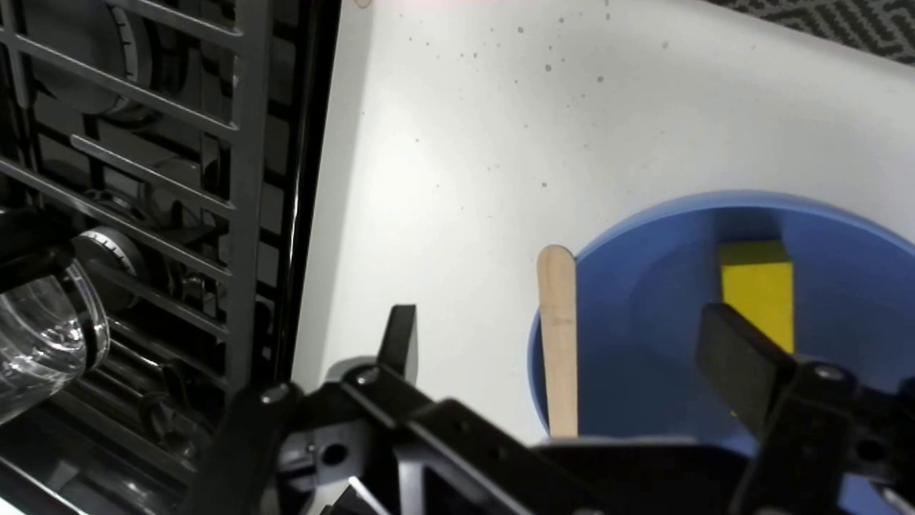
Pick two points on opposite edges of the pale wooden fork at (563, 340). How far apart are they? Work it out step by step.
Actual size ≈ 1.5 cm
Edge pixels: (542, 342), (577, 340)
Apparent size = √((577 − 542)² + (342 − 340)²) = 35 px
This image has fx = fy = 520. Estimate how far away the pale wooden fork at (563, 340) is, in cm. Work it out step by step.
Distance from the camera = focal length × actual size ÷ apparent size = 520 × 1.5 ÷ 35 = 22.3 cm
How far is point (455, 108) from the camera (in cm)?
28.5
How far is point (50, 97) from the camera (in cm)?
40.3
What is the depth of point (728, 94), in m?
0.236
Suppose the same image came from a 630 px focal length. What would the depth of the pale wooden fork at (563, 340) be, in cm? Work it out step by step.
Distance from the camera = focal length × actual size ÷ apparent size = 630 × 1.5 ÷ 35 = 27.0 cm
